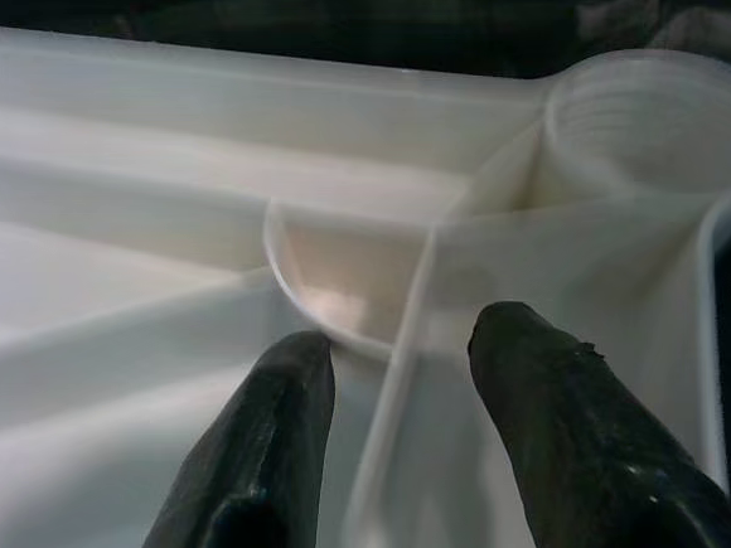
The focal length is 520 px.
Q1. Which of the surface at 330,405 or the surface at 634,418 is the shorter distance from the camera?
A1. The surface at 634,418

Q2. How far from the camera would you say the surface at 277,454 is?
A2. 6 cm

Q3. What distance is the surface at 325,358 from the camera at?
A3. 9 cm

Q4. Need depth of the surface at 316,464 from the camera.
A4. 8 cm

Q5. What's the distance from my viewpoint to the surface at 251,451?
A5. 6 cm

